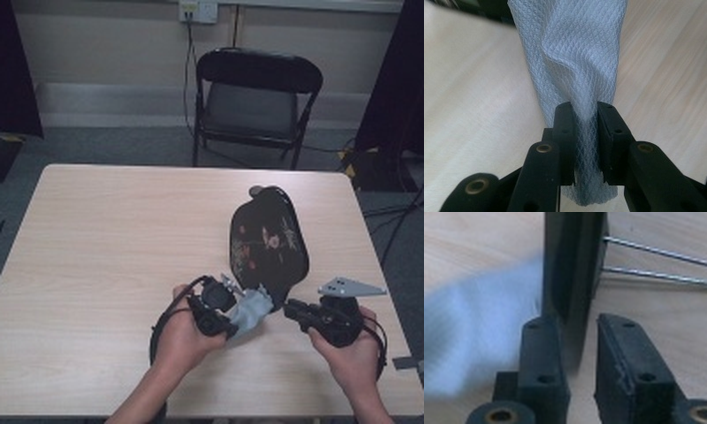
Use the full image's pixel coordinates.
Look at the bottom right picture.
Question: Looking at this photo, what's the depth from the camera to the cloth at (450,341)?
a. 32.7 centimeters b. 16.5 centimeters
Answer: b

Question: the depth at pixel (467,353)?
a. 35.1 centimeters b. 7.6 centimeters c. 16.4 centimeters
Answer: c

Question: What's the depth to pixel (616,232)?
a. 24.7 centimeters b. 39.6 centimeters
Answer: a

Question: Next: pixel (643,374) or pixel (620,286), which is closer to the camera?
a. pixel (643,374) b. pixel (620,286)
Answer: a

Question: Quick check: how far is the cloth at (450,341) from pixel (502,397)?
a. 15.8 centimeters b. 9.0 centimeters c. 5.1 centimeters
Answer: b

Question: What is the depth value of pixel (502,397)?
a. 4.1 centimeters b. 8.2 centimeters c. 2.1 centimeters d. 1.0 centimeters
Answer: b

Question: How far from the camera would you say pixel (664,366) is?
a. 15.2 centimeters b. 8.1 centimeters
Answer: b

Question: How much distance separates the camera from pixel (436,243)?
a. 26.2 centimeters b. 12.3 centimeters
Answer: a

